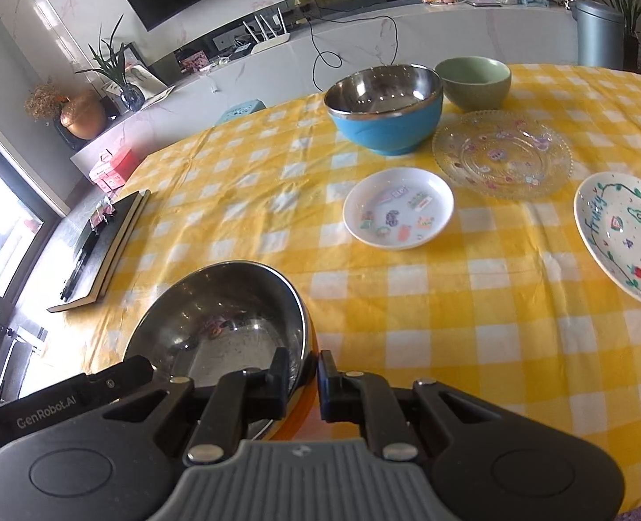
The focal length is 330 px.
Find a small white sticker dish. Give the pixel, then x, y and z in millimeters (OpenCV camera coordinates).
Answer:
[397,206], at (69, -48, 287)

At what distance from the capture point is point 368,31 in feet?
3.840

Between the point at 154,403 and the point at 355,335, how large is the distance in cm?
17.1

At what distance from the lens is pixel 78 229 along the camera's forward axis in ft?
5.417

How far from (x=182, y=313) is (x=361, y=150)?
0.887 ft

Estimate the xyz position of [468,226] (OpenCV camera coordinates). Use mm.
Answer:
(122, -29, 253)

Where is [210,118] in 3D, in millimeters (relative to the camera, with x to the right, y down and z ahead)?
(-570, -760, 1570)

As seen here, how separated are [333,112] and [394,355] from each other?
0.741ft

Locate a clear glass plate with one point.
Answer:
(501,151)

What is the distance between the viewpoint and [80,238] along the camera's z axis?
1.504 feet

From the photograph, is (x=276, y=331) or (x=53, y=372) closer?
(x=276, y=331)

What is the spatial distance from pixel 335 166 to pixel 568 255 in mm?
252

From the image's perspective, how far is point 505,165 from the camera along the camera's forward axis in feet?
0.906

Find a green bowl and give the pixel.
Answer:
[475,81]

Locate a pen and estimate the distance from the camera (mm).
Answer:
[81,261], 403 mm

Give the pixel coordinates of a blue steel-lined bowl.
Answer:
[386,104]

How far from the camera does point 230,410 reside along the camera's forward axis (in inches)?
2.74

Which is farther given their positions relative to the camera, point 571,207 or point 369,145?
point 369,145

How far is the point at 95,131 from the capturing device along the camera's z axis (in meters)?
1.685

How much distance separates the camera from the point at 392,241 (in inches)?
10.46

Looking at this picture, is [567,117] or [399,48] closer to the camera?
[567,117]

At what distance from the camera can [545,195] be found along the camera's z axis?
24.4cm
